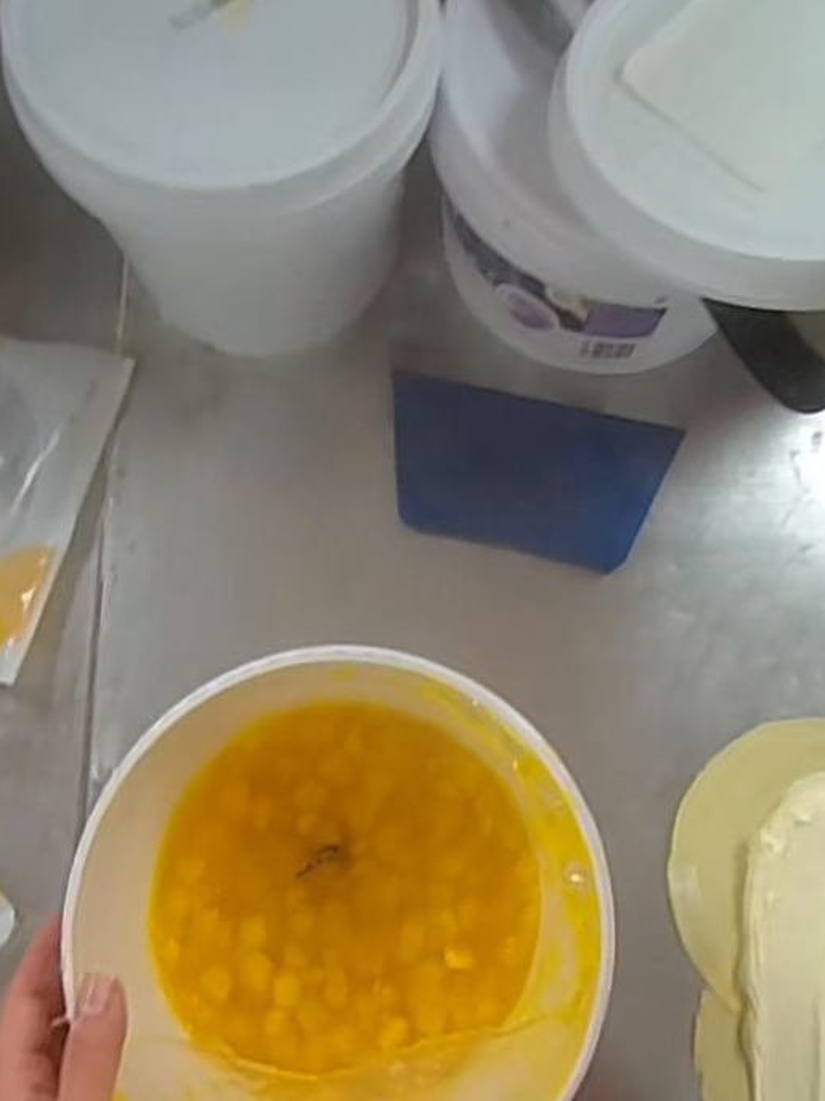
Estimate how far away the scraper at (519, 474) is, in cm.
58.9
